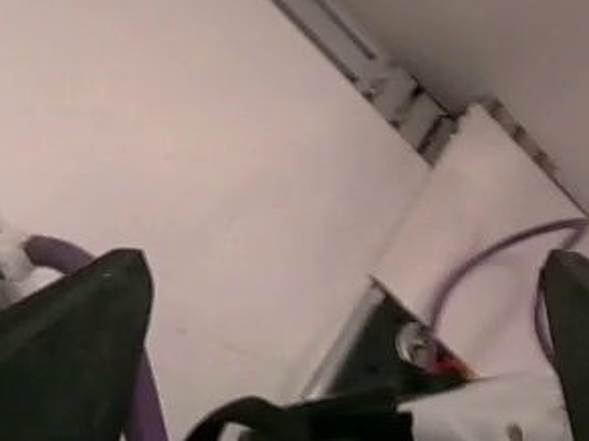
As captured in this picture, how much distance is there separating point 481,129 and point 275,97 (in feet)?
0.621

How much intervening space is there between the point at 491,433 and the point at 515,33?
41.0cm

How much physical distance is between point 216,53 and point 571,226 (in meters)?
0.341

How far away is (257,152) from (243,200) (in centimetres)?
3.6

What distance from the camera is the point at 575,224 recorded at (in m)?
0.663

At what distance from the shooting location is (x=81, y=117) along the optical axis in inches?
18.11

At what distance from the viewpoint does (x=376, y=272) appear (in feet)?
1.761

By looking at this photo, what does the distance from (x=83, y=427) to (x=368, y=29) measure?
56.2 centimetres

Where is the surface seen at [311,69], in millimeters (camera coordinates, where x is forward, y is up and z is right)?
(559, 109, 12)

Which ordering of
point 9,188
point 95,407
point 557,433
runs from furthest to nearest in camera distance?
point 9,188 > point 557,433 > point 95,407

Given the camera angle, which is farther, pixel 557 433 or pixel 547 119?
pixel 547 119

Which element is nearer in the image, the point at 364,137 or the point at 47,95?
the point at 47,95

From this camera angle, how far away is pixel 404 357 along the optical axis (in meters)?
0.529

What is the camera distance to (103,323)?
0.133m

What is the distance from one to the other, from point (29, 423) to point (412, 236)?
1.546 feet

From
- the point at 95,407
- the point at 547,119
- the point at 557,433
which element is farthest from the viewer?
the point at 547,119

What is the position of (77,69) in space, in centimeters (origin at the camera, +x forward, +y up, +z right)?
(46.6, 8.9, -12.5)

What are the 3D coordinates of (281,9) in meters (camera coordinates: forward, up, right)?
(0.574, 0.156, -0.009)

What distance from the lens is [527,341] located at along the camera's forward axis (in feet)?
1.956

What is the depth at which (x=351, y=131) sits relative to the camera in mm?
562

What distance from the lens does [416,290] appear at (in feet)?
1.809

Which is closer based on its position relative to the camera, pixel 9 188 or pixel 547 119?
pixel 9 188

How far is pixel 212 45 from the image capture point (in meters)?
0.521
